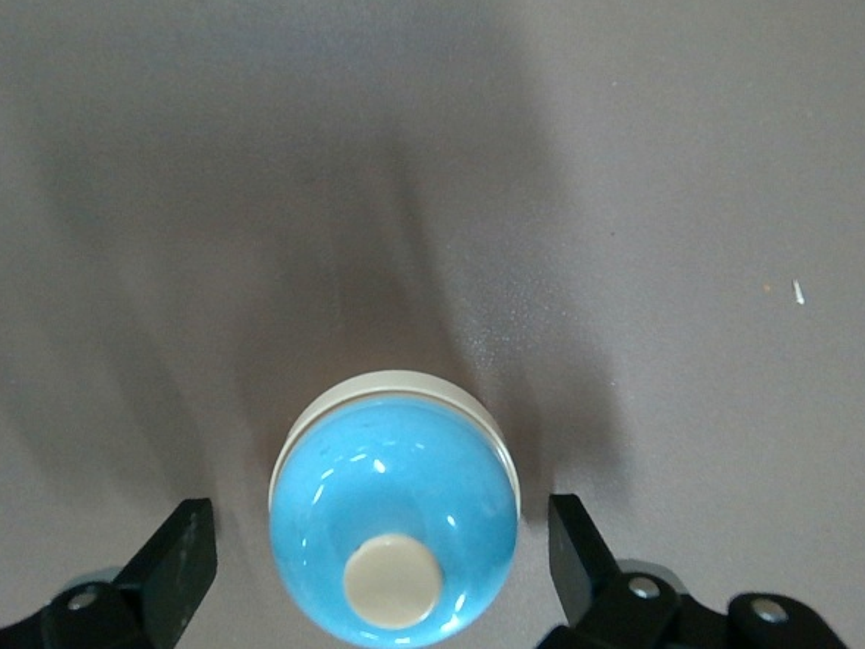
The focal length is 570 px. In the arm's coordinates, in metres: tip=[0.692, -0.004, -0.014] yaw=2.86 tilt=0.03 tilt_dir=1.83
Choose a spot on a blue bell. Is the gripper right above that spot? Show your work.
Blue bell: pixel (395, 517)
Going straight down, the gripper lands at: (381, 505)
Gap right in the image ≈ 0.005 m
Gap up in the image ≈ 0.024 m (measured in the arm's xy plane; from this camera angle, the point appears below the landing spot)
Image right, in the arm's axes = (cos(yaw), sin(yaw)) = (cos(2.86), sin(2.86)) = (-0.961, 0.278)
Image up, in the arm's axes = (-sin(yaw), cos(yaw)) = (-0.278, -0.961)
Move = gap right × image right + gap up × image up = 0.005 × (-0.961, 0.278) + 0.024 × (-0.278, -0.961) = (-0.011, -0.022) m
Goal = tip + move = (0.692, -0.004) + (-0.011, -0.022) = (0.681, -0.026) m
Length of the move = √((-0.011)² + (-0.022)²) = 0.025 m
Lined up (within 0.02 m)? 0.025 ≥ 0.02, so no
